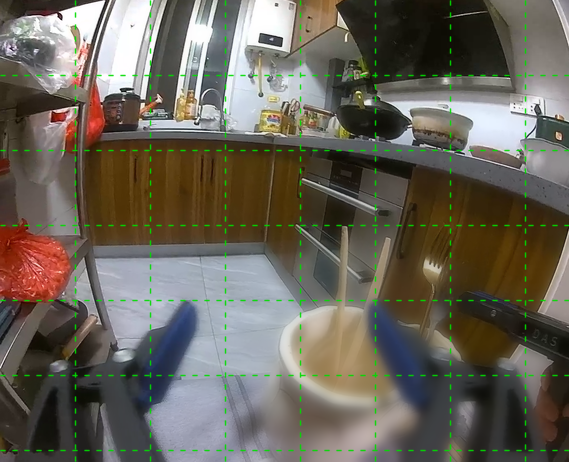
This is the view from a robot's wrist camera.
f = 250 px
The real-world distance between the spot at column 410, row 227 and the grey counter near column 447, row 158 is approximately 20.7cm.
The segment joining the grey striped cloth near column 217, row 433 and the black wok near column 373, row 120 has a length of 113.3cm.
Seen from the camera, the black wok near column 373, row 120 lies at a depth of 97.1cm.
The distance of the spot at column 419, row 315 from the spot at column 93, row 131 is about 150.8cm.
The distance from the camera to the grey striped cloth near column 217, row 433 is 16.3cm.
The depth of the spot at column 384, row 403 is 9.2cm.
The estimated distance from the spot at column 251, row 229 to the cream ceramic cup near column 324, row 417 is 155.2cm.
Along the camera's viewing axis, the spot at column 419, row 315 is 53.9cm out.
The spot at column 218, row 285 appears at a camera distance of 129.9cm.
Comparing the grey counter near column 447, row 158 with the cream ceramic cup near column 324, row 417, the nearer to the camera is the cream ceramic cup.
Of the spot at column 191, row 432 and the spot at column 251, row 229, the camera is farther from the spot at column 251, row 229.
